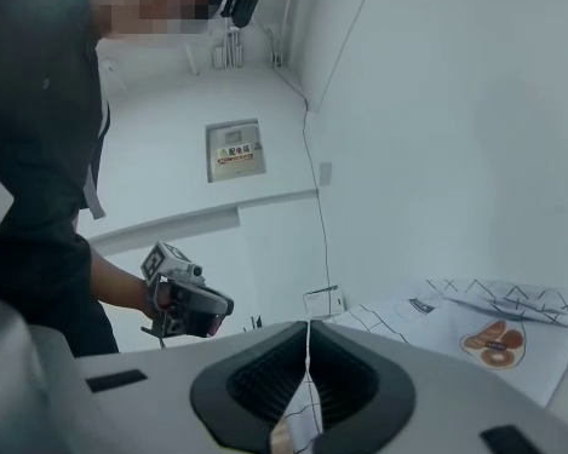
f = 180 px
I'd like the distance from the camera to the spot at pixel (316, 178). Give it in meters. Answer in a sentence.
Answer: The camera is 1.47 metres from the spot at pixel (316, 178).
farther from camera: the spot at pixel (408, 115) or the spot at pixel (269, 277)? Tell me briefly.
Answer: The spot at pixel (269, 277).
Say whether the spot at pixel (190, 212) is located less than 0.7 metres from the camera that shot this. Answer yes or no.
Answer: no
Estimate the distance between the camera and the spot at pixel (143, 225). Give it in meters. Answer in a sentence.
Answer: I'd say 1.39 metres.
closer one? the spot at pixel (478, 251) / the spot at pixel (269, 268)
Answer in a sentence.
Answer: That's the spot at pixel (478, 251).
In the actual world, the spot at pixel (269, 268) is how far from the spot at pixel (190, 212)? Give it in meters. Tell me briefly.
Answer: Close to 0.75 metres.
